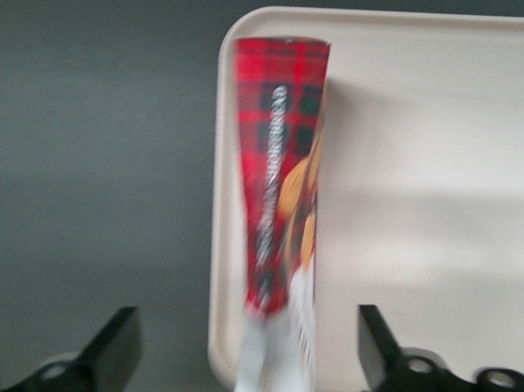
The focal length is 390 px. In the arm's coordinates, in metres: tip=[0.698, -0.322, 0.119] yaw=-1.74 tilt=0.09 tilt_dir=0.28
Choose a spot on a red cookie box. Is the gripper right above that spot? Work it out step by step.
Red cookie box: pixel (282, 181)
Where the gripper would land: (247, 306)
Gap right in the image ≈ 0.016 m
Gap up in the image ≈ 0.054 m
Image right, in the arm's axes = (cos(yaw), sin(yaw)) = (cos(-1.74), sin(-1.74)) = (-0.168, -0.986)
Image up, in the arm's axes = (-sin(yaw), cos(yaw)) = (0.986, -0.168)
Move = gap right · image right + gap up · image up = 0.016 · (-0.168, -0.986) + 0.054 · (0.986, -0.168) = (0.051, -0.025) m
New position = tip + move = (0.698, -0.322) + (0.051, -0.025) = (0.749, -0.347) m
Distance to move = √(0.051² + (-0.025)²) = 0.057 m
Lined up (within 0.02 m)? 0.057 ≥ 0.02, so no
